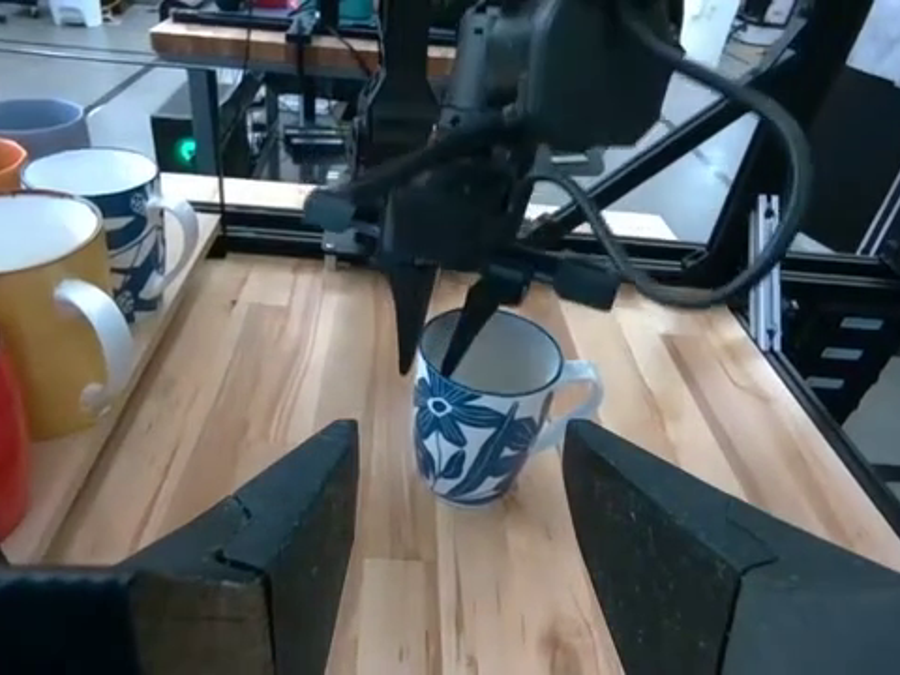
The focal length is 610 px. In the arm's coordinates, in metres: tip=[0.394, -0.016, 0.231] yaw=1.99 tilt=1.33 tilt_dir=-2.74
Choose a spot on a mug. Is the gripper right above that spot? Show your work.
Mug: at (484, 422)
Spot straight below the gripper: below the picture
Error right in the picture ≈ 0.038 m
Error up in the picture ≈ 0.176 m
Picture right, in the arm's axes = (cos(yaw), sin(yaw)) = (cos(1.99), sin(1.99)) = (-0.407, 0.913)
Picture up, in the arm's axes = (-sin(yaw), cos(yaw)) = (-0.913, -0.407)
Move = error right × picture right + error up × picture up = 0.038 × (-0.407, 0.913) + 0.176 × (-0.913, -0.407) = (-0.176, -0.037) m
Goal = tip + move = (0.394, -0.016) + (-0.176, -0.037) = (0.218, -0.053) m
Distance to move = √((-0.176)² + (-0.037)²) = 0.180 m
Lined up (within 0.02 m)? 0.180 ≥ 0.02, so no
